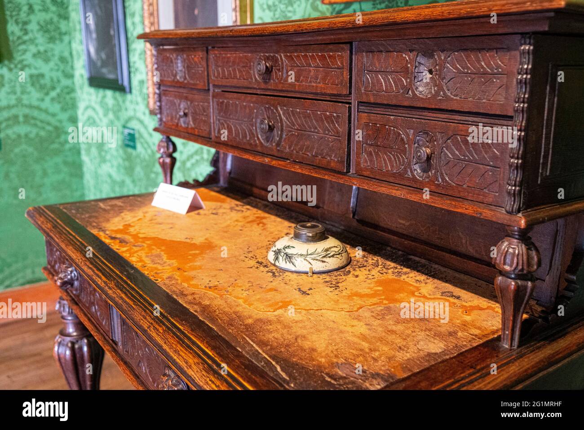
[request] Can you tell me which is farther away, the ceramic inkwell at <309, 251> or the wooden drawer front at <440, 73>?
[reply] Farther: the ceramic inkwell
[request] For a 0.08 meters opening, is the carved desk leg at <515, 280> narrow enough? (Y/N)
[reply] Y
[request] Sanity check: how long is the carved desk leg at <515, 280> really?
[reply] Around 0.16 meters, longest side.
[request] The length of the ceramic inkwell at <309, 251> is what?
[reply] It's about 0.13 meters long.
